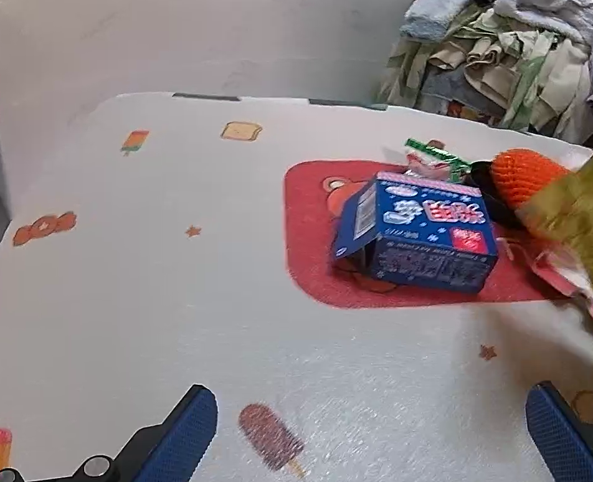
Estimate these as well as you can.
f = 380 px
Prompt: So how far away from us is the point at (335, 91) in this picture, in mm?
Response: about 1125 millimetres

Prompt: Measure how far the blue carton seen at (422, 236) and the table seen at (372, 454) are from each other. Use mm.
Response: about 132 millimetres

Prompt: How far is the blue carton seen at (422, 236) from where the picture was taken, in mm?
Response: about 227 millimetres

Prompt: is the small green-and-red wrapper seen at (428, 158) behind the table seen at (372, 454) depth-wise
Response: yes

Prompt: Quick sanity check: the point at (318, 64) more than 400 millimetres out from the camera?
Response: yes

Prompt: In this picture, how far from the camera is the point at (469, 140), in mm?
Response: about 447 millimetres

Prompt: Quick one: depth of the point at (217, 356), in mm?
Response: about 201 millimetres

